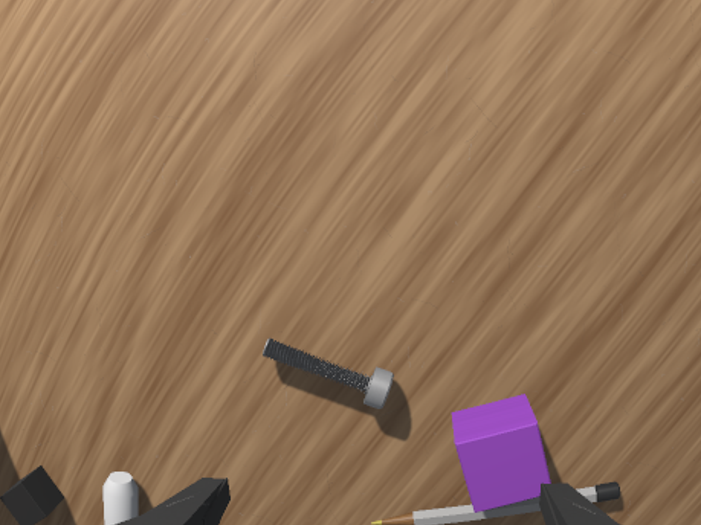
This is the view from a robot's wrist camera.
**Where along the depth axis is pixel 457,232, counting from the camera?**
Depth: 29.4cm.

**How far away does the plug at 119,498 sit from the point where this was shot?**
I'd estimate 31.6cm.

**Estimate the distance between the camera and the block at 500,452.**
I'd say 26.8cm.

